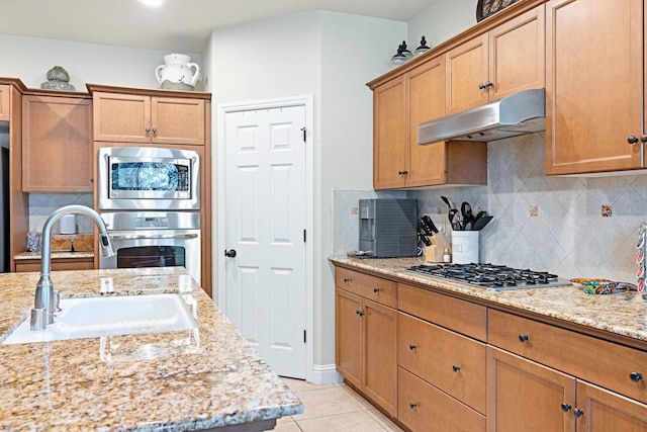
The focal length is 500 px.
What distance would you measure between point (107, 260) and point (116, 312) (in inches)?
81.4

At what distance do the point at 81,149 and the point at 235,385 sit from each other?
368cm

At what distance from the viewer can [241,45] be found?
3.82 m

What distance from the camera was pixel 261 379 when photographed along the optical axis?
3.17 feet

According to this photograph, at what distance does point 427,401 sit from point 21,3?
12.1 ft

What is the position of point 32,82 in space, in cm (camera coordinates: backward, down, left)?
(-414, -111, 242)

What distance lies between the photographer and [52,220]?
143cm

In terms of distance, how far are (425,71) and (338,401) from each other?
2.17 meters

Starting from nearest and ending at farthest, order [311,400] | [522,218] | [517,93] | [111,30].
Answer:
[517,93], [522,218], [311,400], [111,30]

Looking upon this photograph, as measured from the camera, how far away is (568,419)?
162cm

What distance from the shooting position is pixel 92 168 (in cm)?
399

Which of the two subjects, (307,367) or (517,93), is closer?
(517,93)

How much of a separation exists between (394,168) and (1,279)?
2.34 m

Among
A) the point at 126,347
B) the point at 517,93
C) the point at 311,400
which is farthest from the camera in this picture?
the point at 311,400

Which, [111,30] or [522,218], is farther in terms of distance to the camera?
[111,30]

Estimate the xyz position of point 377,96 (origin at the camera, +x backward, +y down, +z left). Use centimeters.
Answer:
(-364, -87, -39)

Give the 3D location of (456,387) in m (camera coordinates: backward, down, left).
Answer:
(-2.22, 0.76, -0.59)

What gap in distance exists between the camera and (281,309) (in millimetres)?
3713

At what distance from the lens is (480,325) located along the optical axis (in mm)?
2055

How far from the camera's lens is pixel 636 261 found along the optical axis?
2031 mm

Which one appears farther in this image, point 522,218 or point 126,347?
point 522,218

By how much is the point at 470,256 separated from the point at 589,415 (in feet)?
4.73

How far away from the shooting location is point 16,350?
3.79 feet
